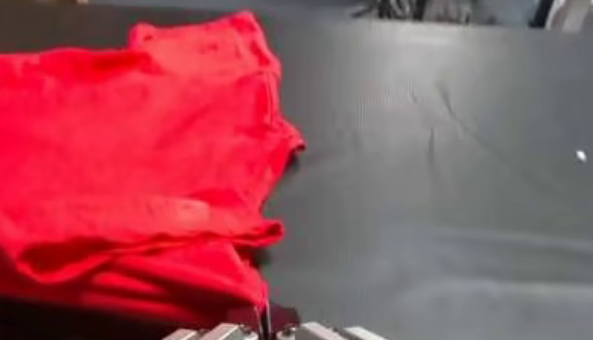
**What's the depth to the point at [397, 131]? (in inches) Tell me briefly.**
In this image, the depth of the point at [397, 131] is roughly 16.1 inches.

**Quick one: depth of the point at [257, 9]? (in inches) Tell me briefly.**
The distance from the camera to the point at [257, 9] is 115.8 inches.

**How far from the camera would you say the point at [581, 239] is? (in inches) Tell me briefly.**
From where the picture was taken, the point at [581, 239] is about 12.6 inches away.

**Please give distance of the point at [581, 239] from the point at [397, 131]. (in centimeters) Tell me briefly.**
Between the point at [581, 239] and the point at [397, 131], the distance is 14.8 centimeters.

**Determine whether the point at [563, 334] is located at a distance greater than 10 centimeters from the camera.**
yes

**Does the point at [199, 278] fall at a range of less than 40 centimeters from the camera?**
yes

